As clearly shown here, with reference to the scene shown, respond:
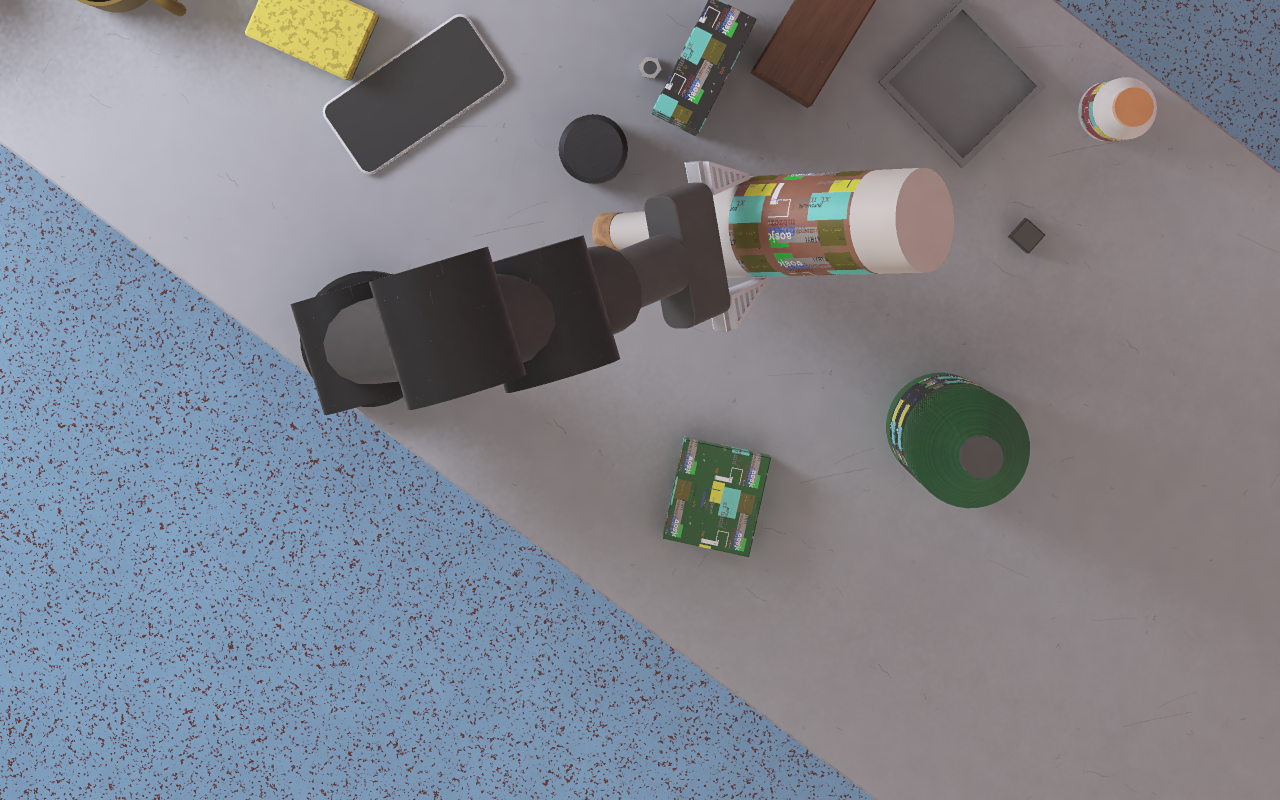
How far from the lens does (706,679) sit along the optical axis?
3.284m

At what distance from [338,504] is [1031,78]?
3.290 feet

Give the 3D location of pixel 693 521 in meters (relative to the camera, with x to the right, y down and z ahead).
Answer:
(0.043, 0.098, 2.579)

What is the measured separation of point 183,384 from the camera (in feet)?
10.703

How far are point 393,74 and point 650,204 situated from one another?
34.3cm

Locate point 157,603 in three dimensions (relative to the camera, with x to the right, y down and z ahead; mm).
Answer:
(-492, 208, 3276)

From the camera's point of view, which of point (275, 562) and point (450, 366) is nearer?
point (450, 366)

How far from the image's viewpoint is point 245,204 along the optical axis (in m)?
2.591

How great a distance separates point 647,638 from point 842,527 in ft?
2.307

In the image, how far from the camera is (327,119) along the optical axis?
2.579 metres

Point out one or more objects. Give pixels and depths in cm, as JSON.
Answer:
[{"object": "box", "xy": [716, 496], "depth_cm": 257.8}, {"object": "phone", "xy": [414, 94], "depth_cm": 257.8}]

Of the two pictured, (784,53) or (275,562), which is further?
(275,562)

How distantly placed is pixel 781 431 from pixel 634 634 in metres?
0.719

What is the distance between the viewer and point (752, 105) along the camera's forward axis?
258.8 cm

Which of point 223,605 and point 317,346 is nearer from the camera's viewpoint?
point 317,346

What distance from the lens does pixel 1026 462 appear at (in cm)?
236.9

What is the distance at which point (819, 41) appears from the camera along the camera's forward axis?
2521mm

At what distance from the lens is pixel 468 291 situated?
6.926ft
